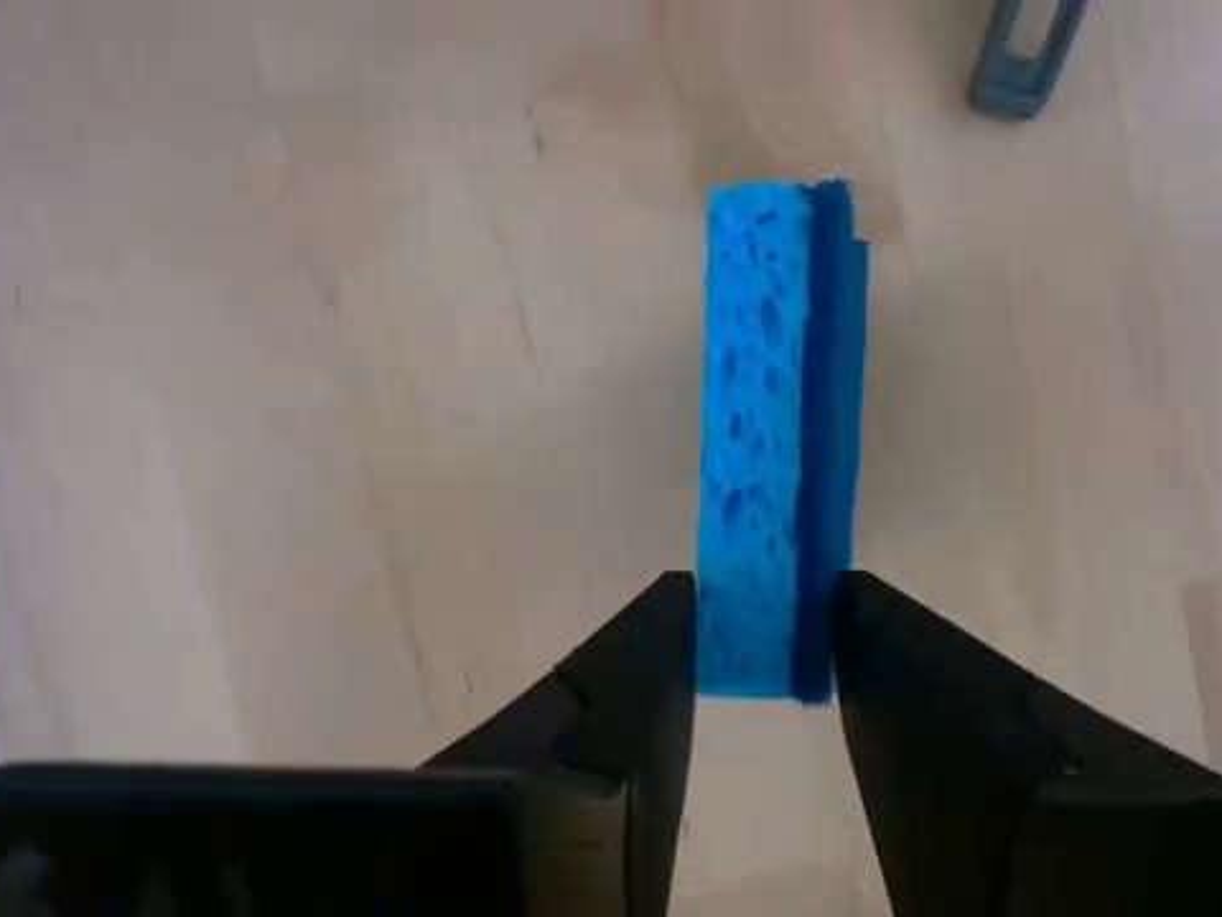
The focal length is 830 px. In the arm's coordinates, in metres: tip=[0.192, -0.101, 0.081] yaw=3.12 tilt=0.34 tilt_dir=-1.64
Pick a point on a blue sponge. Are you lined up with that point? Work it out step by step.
Blue sponge: pixel (775, 419)
Where the gripper would land: (742, 612)
Gap right in the picture ≈ 0.003 m
Gap up in the picture ≈ 0.025 m
Picture right, in the arm's axes = (cos(yaw), sin(yaw)) = (cos(3.12), sin(3.12)) = (-1.000, 0.022)
Picture up, in the arm's axes = (-sin(yaw), cos(yaw)) = (-0.022, -1.000)
Move = gap right * picture right + gap up * picture up = 0.003 * (-1.000, 0.022) + 0.025 * (-0.022, -1.000) = (-0.004, -0.025) m
Goal = tip + move = (0.192, -0.101) + (-0.004, -0.025) = (0.188, -0.126) m
Length of the move = sqrt((-0.004)^2 + (-0.025)^2) = 0.025 m
Lined up (within 0.02 m)? 0.025 >= 0.02, so no
